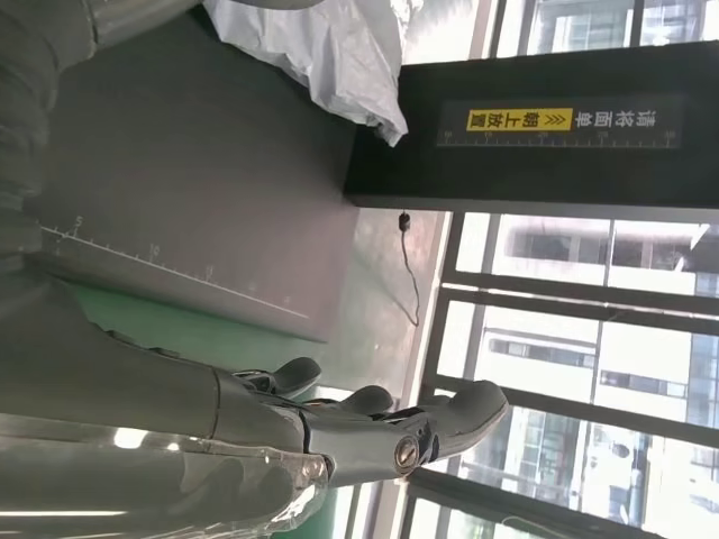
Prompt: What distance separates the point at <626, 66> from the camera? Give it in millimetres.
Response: ~348 millimetres

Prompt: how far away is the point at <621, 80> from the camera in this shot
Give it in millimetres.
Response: ~348 millimetres

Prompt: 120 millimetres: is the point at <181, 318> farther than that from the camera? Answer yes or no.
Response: Yes

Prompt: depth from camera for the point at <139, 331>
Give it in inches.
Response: ~10.4 inches

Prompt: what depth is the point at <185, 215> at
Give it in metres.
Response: ~0.277 metres

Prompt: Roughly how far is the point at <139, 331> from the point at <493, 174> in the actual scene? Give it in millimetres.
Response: ~271 millimetres

